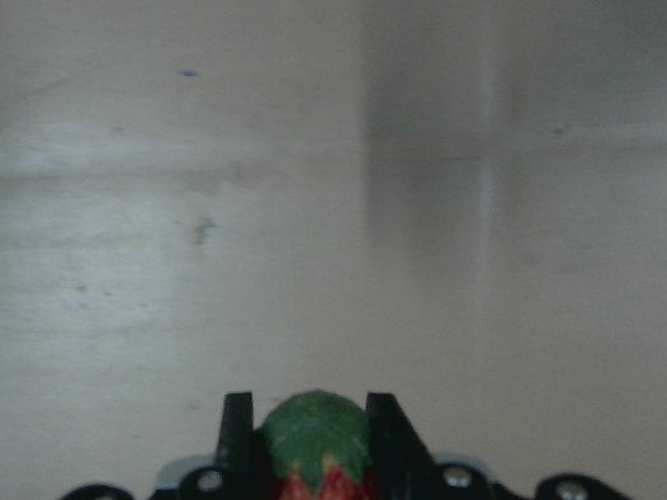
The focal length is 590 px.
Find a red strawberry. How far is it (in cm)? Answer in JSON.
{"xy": [317, 433], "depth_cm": 13.5}
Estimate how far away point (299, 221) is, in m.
0.236
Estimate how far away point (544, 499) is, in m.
0.105
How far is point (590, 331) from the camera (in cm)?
24.8
